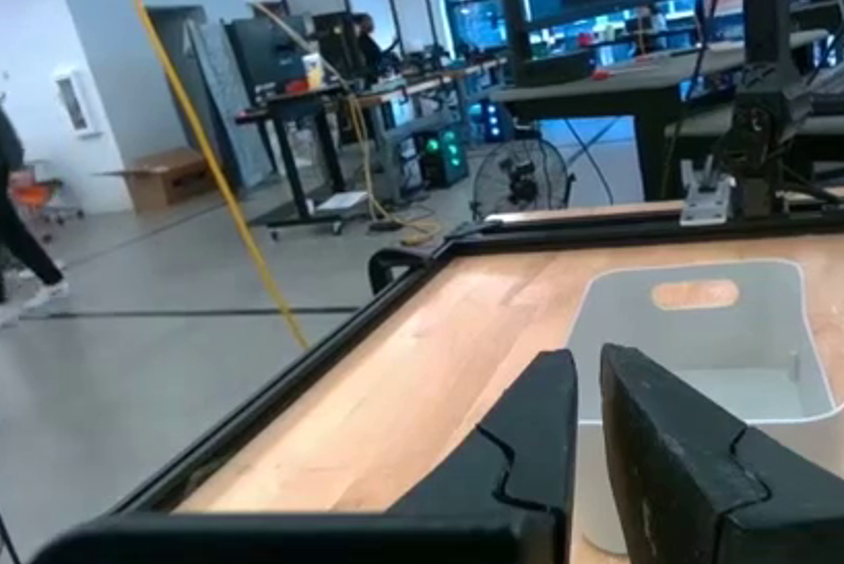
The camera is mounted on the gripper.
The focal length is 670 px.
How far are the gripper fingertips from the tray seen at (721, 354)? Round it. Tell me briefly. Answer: About 15 inches straight-line.
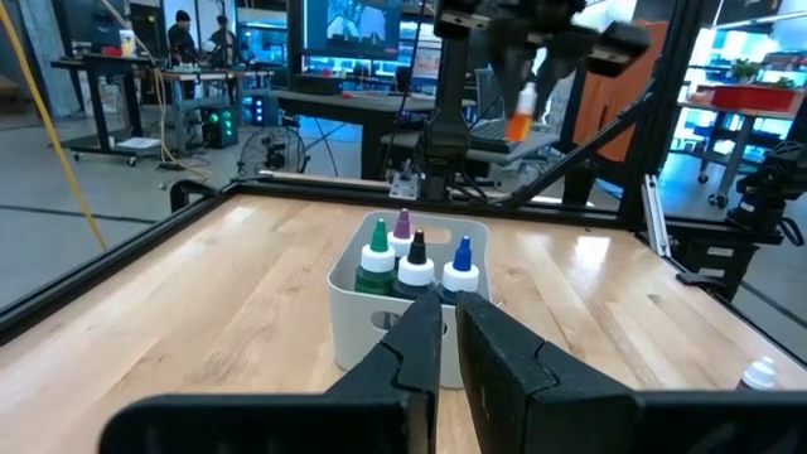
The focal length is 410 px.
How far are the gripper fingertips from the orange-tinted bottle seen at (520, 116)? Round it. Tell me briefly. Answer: About 11 inches straight-line.
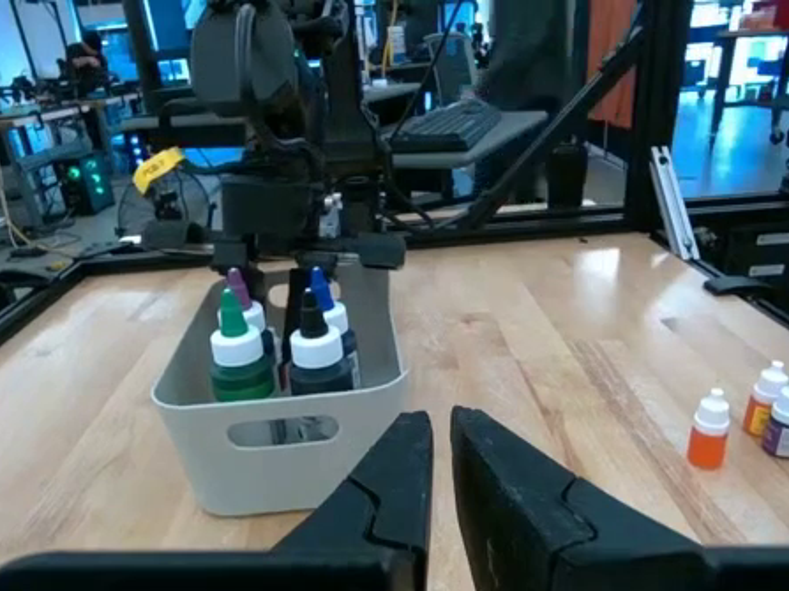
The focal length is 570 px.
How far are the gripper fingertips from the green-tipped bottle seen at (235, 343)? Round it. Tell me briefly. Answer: About 8 inches straight-line.
